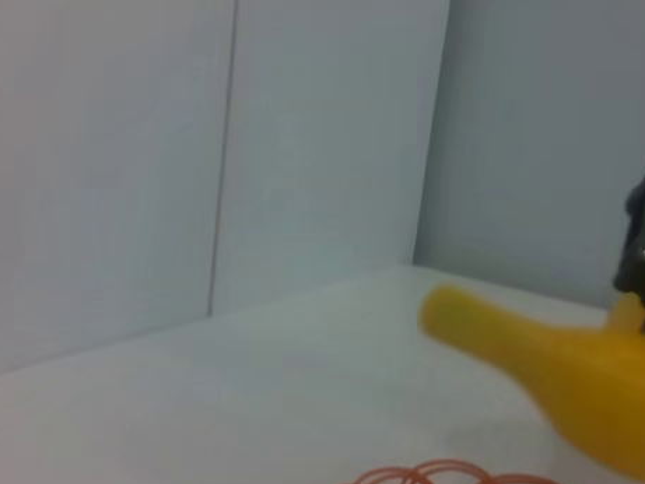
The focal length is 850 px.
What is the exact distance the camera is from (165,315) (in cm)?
63.5

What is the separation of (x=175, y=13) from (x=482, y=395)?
33.0 centimetres

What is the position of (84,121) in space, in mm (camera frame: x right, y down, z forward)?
(-149, -76, 528)

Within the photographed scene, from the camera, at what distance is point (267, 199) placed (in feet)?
2.335

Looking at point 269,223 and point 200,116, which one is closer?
point 200,116

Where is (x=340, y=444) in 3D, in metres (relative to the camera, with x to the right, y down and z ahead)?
(0.010, 0.114, 0.479)

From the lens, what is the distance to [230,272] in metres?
0.691

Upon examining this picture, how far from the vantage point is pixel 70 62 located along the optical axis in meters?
0.510

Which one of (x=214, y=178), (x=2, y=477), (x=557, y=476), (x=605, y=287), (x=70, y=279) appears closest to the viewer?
(x=2, y=477)

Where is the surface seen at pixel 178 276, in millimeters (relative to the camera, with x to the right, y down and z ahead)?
(-109, 26, 638)

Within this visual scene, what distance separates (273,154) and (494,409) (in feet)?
0.911

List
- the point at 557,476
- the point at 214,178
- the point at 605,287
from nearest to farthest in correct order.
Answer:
the point at 557,476
the point at 214,178
the point at 605,287

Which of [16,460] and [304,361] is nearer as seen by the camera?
[16,460]

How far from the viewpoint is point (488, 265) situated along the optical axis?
37.04 inches

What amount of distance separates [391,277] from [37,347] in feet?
1.427

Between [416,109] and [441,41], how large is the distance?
0.258 feet

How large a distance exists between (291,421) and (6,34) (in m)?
0.274

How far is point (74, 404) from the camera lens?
0.489m

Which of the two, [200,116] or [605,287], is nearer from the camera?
[200,116]

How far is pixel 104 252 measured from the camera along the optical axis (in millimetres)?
568

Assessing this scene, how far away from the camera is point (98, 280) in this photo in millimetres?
568

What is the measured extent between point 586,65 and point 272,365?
47.9 cm

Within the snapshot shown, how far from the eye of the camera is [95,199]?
55.1 centimetres
